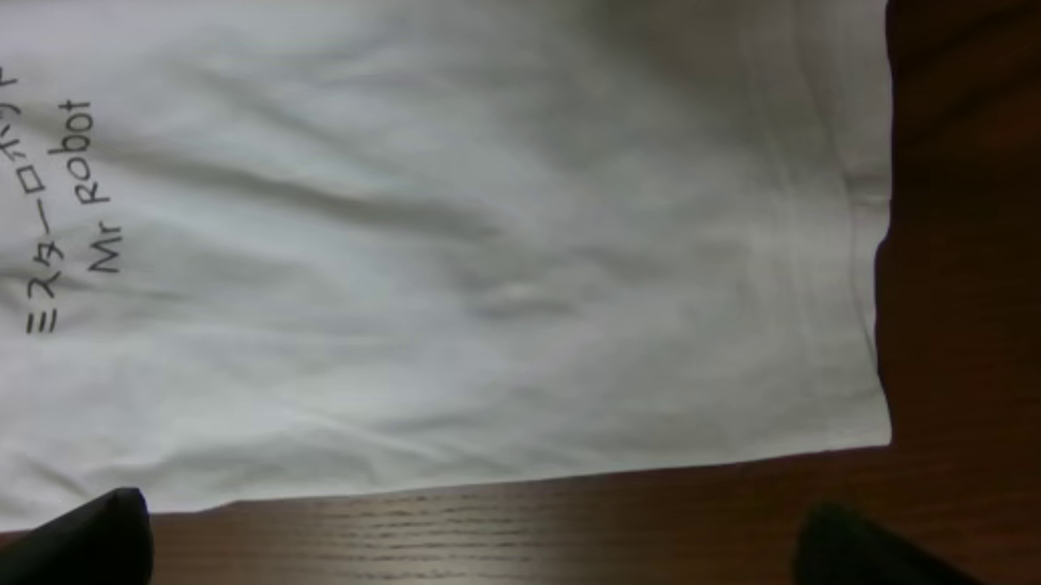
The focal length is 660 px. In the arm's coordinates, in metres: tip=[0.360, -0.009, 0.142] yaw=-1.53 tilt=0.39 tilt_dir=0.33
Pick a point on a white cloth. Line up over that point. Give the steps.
White cloth: pixel (485, 174)
Going straight down, the gripper lands at: (521, 375)
Error right in the image ≈ -0.014 m
Error up in the image ≈ 0.075 m
Image right, in the arm's axes = (cos(yaw), sin(yaw)) = (cos(-1.53), sin(-1.53)) = (0.041, -0.999)
Image up, in the arm's axes = (-sin(yaw), cos(yaw)) = (0.999, 0.041)
Move = error right × image right + error up × image up = -0.014 × (0.041, -0.999) + 0.075 × (0.999, 0.041) = (0.074, 0.017) m
Target = tip + move = (0.360, -0.009) + (0.074, 0.017) = (0.434, 0.008) m
Distance to move = √(0.074² + 0.017²) = 0.076 m
Already lined up (within 0.02 m)? 0.076 ≥ 0.02, so no
